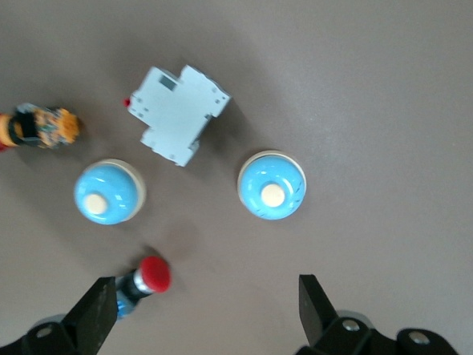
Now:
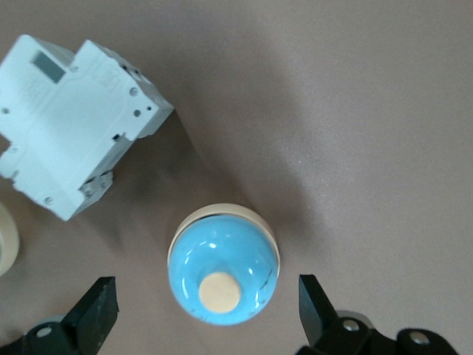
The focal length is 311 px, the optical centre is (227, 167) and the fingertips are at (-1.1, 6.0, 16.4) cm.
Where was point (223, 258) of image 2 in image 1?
[272, 179]
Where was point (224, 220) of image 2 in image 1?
[270, 158]
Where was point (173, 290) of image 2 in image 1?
[244, 202]
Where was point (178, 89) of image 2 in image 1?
[233, 85]
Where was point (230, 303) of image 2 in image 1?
[279, 200]
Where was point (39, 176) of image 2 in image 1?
[166, 143]
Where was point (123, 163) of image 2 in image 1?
[204, 133]
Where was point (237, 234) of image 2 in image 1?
[278, 165]
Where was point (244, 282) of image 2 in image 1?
[286, 189]
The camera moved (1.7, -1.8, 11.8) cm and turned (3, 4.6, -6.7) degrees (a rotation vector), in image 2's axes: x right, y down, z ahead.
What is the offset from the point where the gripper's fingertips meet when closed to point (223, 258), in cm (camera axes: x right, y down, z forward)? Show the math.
In image 1: (272, 179)
Lens distortion: small
Corrected for the turn = (272, 179) rotated by (-3, -4.6, 6.7) degrees = (244, 199)
Disparity in y = 199 - 258 = -59 px
Pixels from centre = 199 - 167 = 32 px
Depth = (focal length * move down - pixels from centre * move ahead) / disparity = (311 * (-1.8) - 32 * 11.8) / (-59) = (-559.8 - 377.6) / (-59) = -937.4 / (-59) = 15.9 cm
Right of the camera = (x - centre x) * depth / focal length = (223 - 227) * 15.9 / 311 = -0.2 cm
Down from the camera = (y - centre y) * depth / focal length = (258 - 167) * 15.9 / 311 = 4.7 cm
From the fingertips = (right, down, depth) - fingertips = (-0.2, 4.7, 15.9) - (-1.1, 6.0, 16.4) = (0.9, -1.3, -0.5) cm
Between the fingers? maybe
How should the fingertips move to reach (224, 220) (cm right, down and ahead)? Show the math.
In image 1: (270, 158)
Lens distortion: small
Corrected for the turn = (270, 158) rotated by (-3, -4.6, 6.7) degrees = (245, 178)
Disparity in y = 178 - 220 = -42 px
Pixels from centre = 178 - 167 = 11 px
Depth = (focal length * move down - pixels from centre * move ahead) / disparity = (311 * (-1.8) - 11 * 11.8) / (-42) = (-559.8 - 129.8) / (-42) = -689.6 / (-42) = 16.4 cm
Right of the camera = (x - centre x) * depth / focal length = (224 - 227) * 16.4 / 311 = -0.2 cm
Down from the camera = (y - centre y) * depth / focal length = (220 - 167) * 16.4 / 311 = 2.8 cm
From the fingertips = (right, down, depth) - fingertips = (-0.2, 2.8, 16.4) - (-1.1, 6.0, 16.4) = (0.9, -3.2, 0.0) cm
Between the fingers? no
